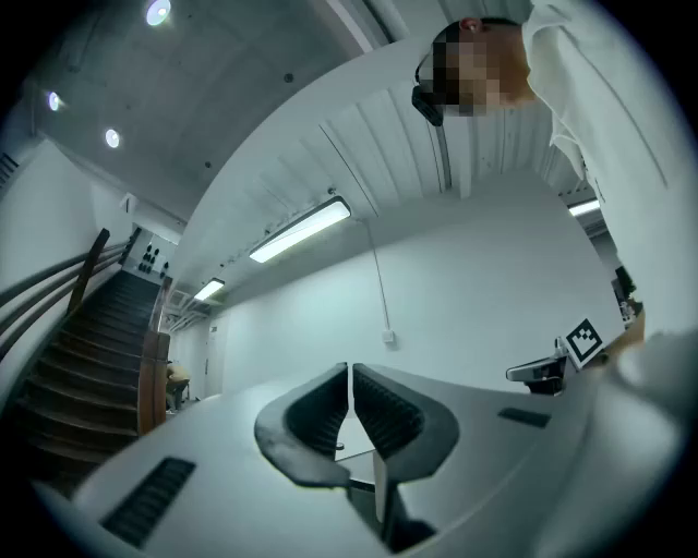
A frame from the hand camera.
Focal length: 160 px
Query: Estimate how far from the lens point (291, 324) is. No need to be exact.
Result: 188 centimetres
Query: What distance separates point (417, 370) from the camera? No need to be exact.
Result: 108 centimetres
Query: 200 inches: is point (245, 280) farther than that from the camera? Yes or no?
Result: No
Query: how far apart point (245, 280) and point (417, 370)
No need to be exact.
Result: 312 centimetres
